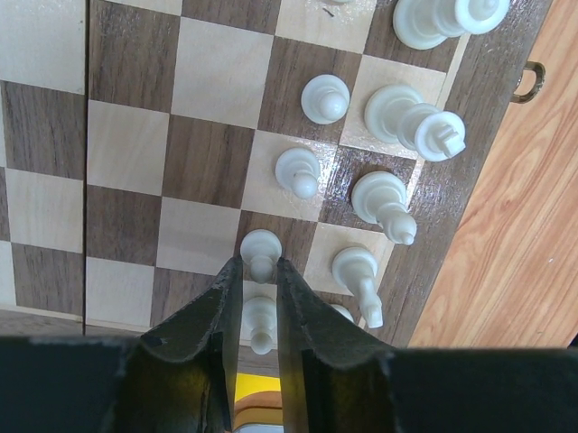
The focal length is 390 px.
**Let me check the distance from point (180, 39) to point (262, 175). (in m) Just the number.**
0.053

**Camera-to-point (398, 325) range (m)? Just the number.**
0.175

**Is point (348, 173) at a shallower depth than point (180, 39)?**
no

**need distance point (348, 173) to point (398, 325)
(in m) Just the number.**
0.075

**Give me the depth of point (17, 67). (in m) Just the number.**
0.122

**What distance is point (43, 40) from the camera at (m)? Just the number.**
0.119

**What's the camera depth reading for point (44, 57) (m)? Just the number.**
0.121

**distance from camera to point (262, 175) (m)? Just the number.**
0.143

